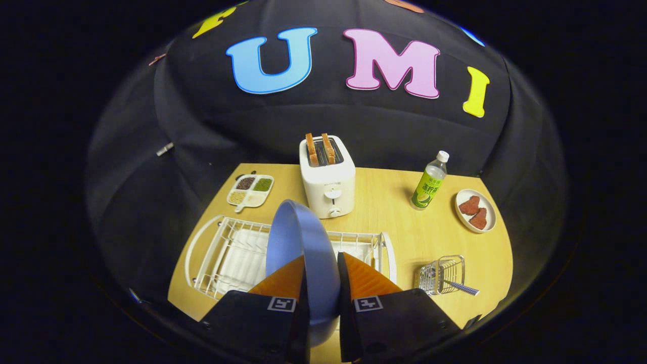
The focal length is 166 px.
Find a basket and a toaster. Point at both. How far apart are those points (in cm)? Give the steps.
Basket: at (442, 275), depth ~ 26.1 cm
Toaster: at (328, 182), depth ~ 34.5 cm
Difference across the image ~ 35.9 cm
Depth difference = 34.5 - 26.1 = 8.4 cm
Distance = sqrt(difference across the image**2 + depth difference**2) = sqrt(35.9**2 + 8.4**2) = 36.9 cm
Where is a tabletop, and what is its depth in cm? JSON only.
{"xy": [394, 222], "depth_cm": 42.1}
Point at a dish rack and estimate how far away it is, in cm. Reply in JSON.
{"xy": [227, 258], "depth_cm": 33.7}
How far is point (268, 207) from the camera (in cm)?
47.6
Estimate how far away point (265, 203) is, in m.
0.49
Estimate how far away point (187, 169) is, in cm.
62.7
